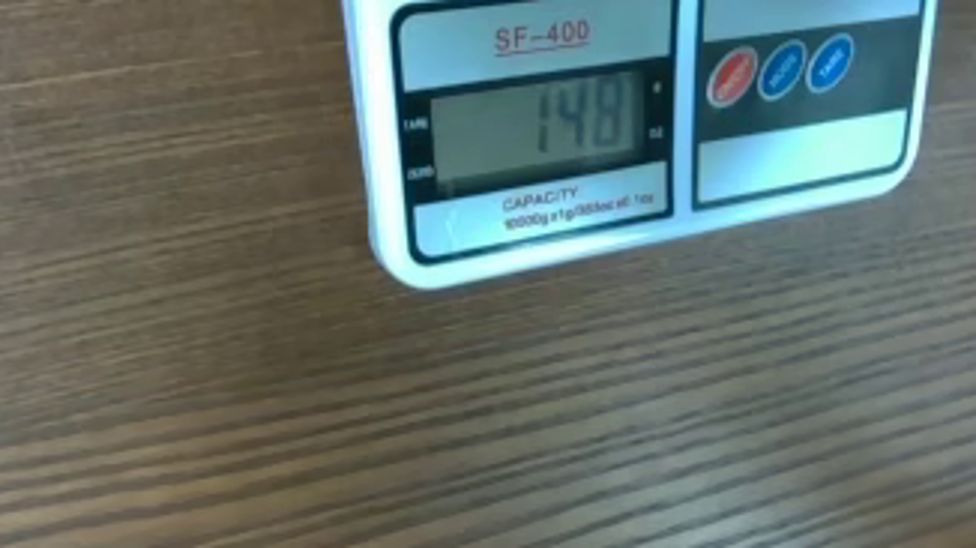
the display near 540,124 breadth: 19 millimetres.
